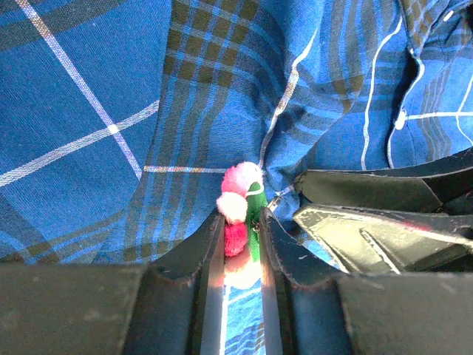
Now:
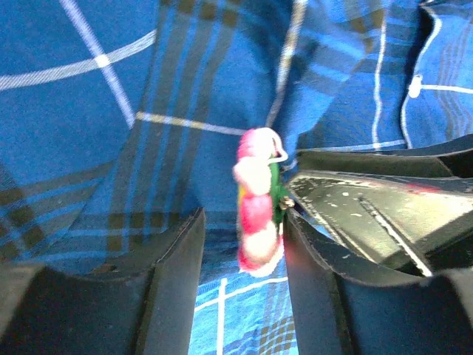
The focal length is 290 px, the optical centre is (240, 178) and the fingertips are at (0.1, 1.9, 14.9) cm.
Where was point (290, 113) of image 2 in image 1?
[275, 153]
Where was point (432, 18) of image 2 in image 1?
[417, 64]
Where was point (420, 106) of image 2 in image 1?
[405, 137]
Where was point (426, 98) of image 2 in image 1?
[410, 128]
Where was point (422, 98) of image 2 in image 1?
[406, 129]
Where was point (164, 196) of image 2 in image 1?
[169, 229]
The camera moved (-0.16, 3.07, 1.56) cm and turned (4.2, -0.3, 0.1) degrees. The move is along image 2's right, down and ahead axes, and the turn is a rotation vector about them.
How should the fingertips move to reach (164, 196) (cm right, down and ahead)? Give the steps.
Same point in image 1: (169, 229)
Lens distortion: small
Without the rotation = (169, 229) rotated by (-4.2, 0.3, -0.1) degrees = (170, 251)
Parallax in y = 251 - 196 = 55 px
Pixels from centre = 251 - 178 = 73 px
Depth = (focal length * move down - pixels from centre * move ahead) / parallax = (290 * 3.07 - 73 * 1.56) / 55 = (890.3 - 113.88) / 55 = 776.42 / 55 = 14.1 cm
Right of the camera = (x - centre x) * depth / focal length = (164 - 240) * 14.1 / 290 = -3.7 cm
Down from the camera = (y - centre y) * depth / focal length = (196 - 178) * 14.1 / 290 = 0.9 cm
From the fingertips = (right, down, depth) - fingertips = (-3.7, 0.9, 14.1) - (0.1, 1.9, 14.9) = (-3.8, -1.0, -0.8) cm
Between the fingers? maybe
